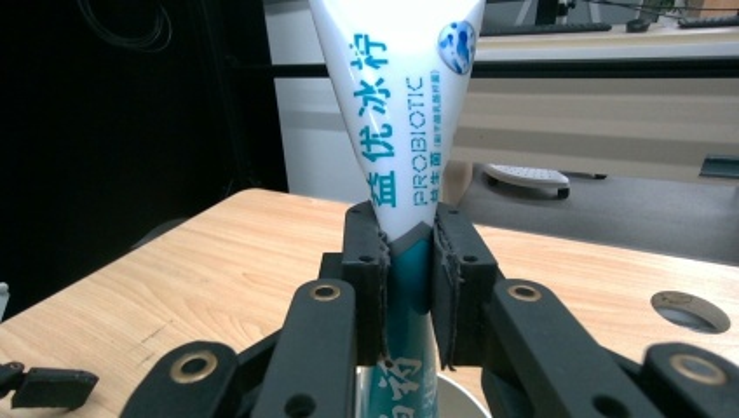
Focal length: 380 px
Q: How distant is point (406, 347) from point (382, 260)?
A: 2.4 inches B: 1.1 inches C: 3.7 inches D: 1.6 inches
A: B
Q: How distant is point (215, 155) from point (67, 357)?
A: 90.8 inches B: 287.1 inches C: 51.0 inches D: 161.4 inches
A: C
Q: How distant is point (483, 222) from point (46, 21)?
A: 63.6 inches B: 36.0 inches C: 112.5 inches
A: A
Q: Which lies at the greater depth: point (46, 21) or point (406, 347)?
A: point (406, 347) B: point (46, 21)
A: B
